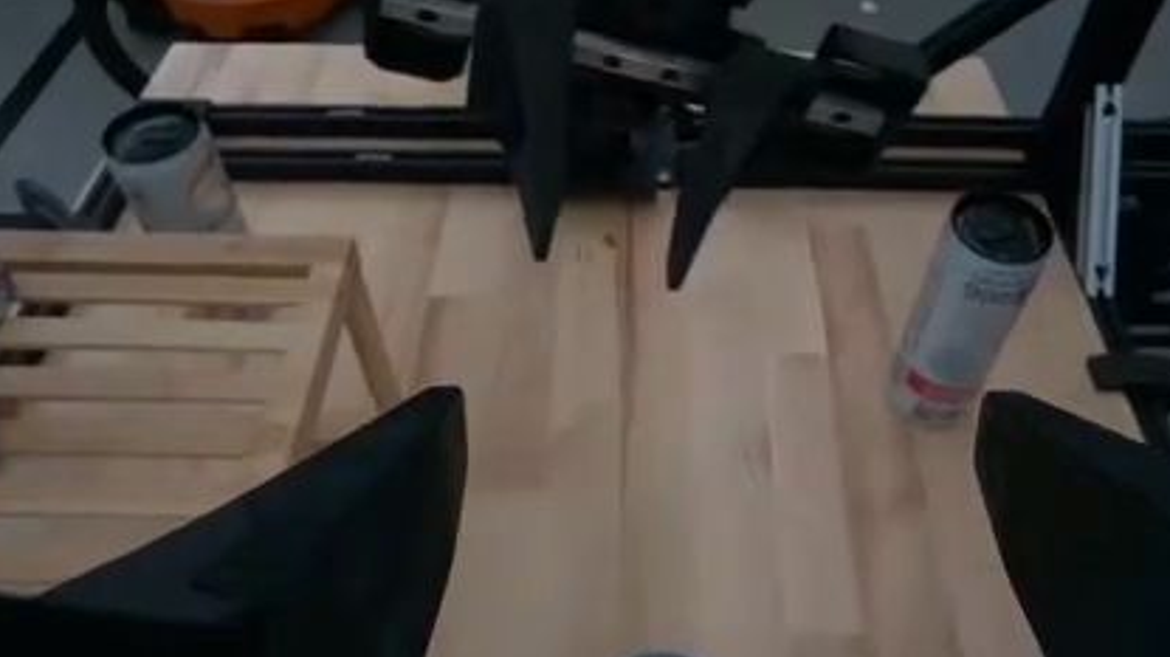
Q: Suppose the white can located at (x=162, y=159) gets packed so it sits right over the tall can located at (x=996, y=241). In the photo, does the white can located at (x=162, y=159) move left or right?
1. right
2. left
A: 1.
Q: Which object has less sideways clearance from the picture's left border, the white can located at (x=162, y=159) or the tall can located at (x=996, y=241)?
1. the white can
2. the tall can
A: 1.
